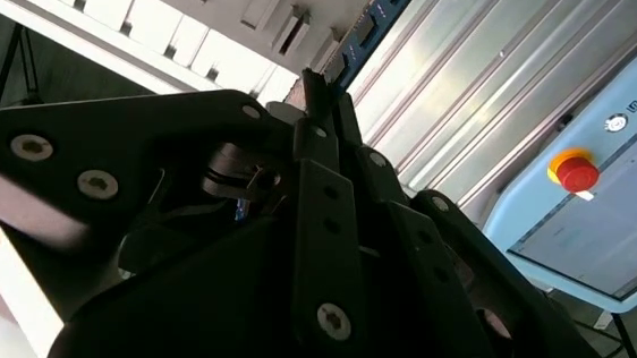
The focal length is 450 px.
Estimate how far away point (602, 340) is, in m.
1.701
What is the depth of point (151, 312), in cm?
6.1
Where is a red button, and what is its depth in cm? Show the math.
Location: (578, 175)
Opposite edges: (561, 183), (594, 166)
Apparent size = √((594 − 561)² + (183 − 166)²) = 37 px
Real size ≈ 2.8 cm
Depth = focal length × real size ÷ apparent size = 450 × 2.8 ÷ 37 = 34.1 cm
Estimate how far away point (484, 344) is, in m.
0.075
